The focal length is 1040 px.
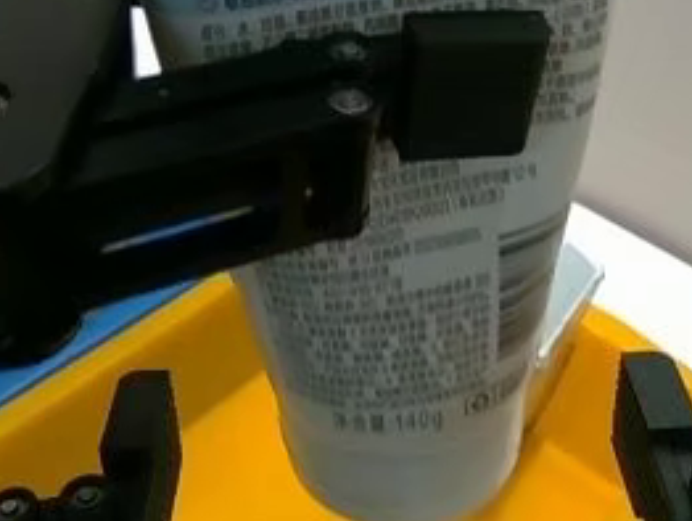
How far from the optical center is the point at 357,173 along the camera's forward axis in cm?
12.7

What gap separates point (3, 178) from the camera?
0.098 m

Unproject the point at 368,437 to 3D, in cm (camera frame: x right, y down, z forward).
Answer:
(0.4, 2.9, 17.1)

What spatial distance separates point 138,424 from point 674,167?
0.459m

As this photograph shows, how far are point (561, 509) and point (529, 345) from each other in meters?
0.281

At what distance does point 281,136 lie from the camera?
0.118 m

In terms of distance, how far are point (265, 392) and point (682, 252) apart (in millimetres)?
266

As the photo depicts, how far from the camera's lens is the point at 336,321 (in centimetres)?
16.3

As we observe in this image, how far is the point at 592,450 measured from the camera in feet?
1.445

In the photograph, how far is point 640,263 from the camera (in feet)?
1.817

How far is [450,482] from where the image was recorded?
181 mm

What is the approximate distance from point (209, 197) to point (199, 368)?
29.3 centimetres

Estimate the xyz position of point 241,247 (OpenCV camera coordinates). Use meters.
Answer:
(-0.013, -0.002, 0.129)

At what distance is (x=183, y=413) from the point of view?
0.413 meters

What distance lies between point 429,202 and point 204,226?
4.1cm

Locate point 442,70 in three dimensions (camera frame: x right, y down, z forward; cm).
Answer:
(1.2, -2.4, 13.2)

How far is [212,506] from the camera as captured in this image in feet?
1.311

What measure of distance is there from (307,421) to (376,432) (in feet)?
0.039
